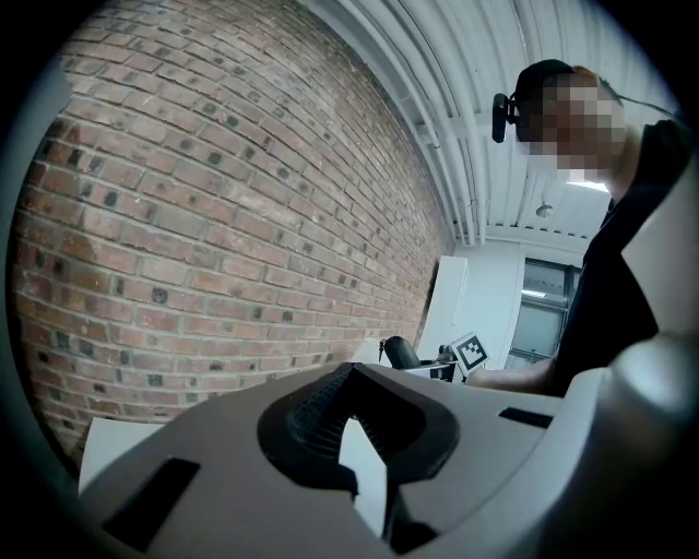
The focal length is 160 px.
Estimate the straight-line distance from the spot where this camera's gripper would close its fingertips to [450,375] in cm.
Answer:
26.8

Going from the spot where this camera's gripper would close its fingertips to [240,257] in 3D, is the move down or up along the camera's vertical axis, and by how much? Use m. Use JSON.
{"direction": "up", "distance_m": 0.113}

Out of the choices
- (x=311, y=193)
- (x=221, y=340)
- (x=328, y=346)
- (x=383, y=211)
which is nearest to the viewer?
(x=221, y=340)

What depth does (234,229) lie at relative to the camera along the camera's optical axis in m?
0.365

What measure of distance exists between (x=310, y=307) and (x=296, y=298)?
72 mm

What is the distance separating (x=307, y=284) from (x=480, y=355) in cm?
52.7

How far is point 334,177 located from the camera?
0.568m

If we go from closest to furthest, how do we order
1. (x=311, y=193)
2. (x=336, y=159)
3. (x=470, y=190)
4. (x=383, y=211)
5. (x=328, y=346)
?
(x=311, y=193), (x=336, y=159), (x=328, y=346), (x=383, y=211), (x=470, y=190)

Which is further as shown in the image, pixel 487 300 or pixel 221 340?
pixel 487 300

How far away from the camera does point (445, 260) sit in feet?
5.237

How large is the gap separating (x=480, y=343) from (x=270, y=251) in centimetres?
56.7

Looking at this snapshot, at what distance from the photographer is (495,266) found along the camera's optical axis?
6.916ft

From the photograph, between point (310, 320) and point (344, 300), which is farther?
point (344, 300)

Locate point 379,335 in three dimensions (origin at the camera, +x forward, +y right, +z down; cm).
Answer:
(101.7, 18.9, 36.5)

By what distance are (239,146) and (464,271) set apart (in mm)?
1888

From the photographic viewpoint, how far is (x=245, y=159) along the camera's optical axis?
1.113 feet

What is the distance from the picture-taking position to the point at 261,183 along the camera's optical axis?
389 millimetres

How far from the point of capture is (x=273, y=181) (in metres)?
0.413

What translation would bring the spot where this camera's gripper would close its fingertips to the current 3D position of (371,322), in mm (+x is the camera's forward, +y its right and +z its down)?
(808, 116, 196)

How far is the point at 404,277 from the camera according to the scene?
1150 mm

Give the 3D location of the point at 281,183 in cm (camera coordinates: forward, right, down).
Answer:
(43.0, -20.8, -28.8)

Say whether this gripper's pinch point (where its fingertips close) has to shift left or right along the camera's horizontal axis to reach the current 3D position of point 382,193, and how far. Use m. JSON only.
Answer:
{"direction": "right", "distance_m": 0.165}

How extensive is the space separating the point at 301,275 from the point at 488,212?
289.2 centimetres

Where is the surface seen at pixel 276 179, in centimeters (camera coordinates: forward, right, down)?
(41.8, -21.8, -29.7)

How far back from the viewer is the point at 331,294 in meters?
0.656

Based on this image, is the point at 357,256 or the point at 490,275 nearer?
the point at 357,256

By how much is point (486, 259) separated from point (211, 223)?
125.66 inches
